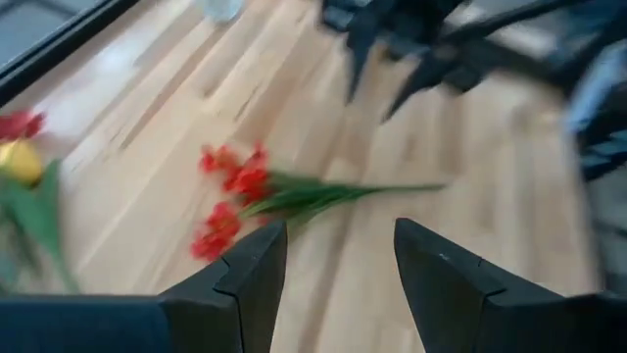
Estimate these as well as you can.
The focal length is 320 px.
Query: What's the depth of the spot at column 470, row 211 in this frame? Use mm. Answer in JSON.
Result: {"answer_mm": 407}
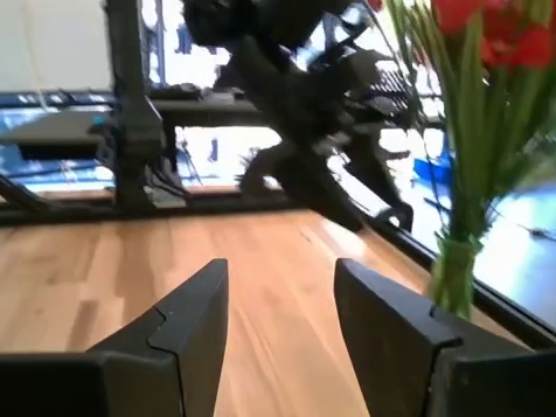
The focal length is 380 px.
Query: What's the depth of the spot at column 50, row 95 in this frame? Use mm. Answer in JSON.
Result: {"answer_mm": 2421}
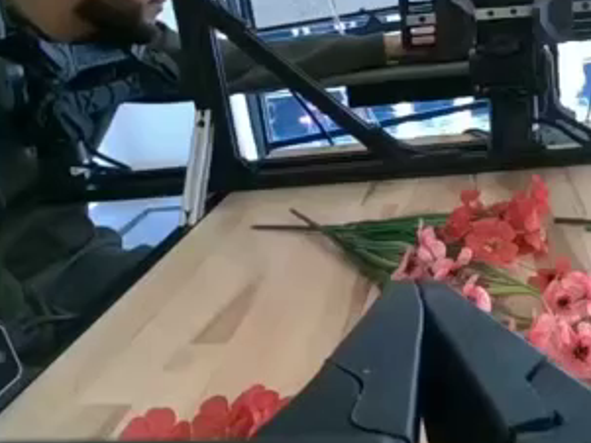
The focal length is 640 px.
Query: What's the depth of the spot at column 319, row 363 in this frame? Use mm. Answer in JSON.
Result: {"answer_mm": 429}
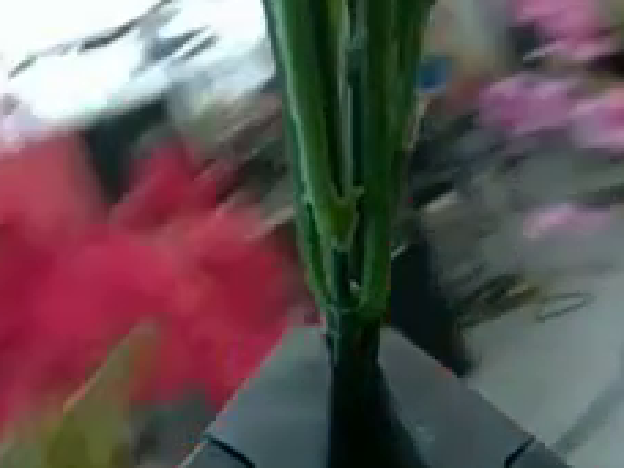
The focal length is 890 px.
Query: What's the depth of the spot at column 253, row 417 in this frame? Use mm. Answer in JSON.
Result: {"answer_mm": 79}
